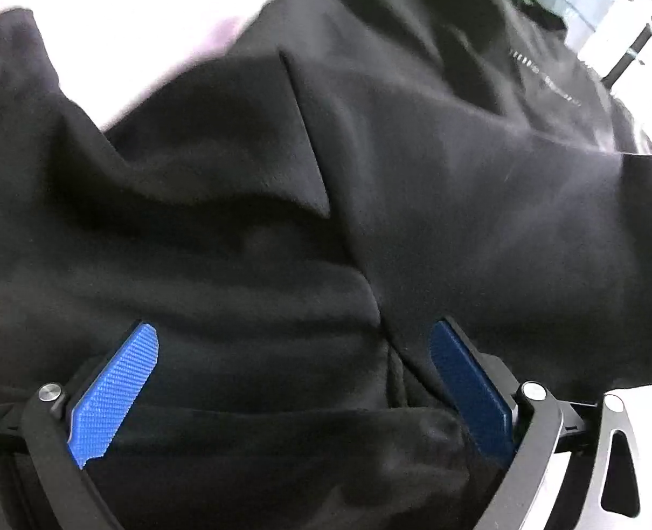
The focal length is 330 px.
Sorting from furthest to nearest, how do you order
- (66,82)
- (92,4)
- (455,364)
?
(92,4)
(66,82)
(455,364)

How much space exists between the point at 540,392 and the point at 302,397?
10.0cm

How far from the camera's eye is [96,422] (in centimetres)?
6.3

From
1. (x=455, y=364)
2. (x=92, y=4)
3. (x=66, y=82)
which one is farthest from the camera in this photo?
(x=92, y=4)

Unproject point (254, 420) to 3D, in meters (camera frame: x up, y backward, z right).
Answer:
(-0.069, -0.132, -0.029)

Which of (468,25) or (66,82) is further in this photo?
(468,25)

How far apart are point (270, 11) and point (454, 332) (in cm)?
21.5

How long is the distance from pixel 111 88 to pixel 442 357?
245 millimetres

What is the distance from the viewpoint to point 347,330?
15.8 centimetres

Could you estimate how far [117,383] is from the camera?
0.077 metres

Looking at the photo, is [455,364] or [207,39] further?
[207,39]

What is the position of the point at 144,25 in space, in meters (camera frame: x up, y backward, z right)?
(0.212, -0.205, -0.158)

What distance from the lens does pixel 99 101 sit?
0.523 feet

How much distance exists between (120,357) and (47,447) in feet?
0.131

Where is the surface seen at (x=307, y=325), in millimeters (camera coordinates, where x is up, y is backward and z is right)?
(-28, -151, -8)

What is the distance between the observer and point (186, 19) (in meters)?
0.227

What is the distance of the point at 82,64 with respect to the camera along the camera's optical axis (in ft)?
0.538

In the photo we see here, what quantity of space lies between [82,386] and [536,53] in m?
0.411

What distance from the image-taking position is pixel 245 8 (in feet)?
0.877

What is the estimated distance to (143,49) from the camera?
0.191 metres

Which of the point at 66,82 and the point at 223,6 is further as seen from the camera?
the point at 223,6

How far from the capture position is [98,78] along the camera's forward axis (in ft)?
0.543

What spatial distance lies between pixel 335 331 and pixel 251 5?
1.130 ft
